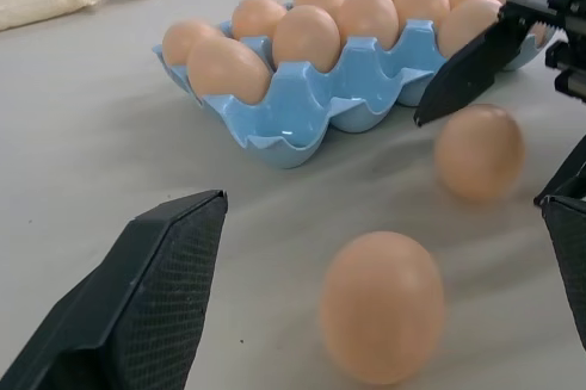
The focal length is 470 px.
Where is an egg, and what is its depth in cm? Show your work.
Pixel: (381, 309)
Edge pixels: (382, 231), (382, 384)
Size in pixels = 384 - 231 = 153 px
Real size ~ 4.6 cm
Depth = focal length * real size / size in pixels = 470 * 4.6 / 153 = 14.1 cm
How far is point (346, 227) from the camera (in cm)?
19.3
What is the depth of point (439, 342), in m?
0.143
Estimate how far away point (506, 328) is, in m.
0.148
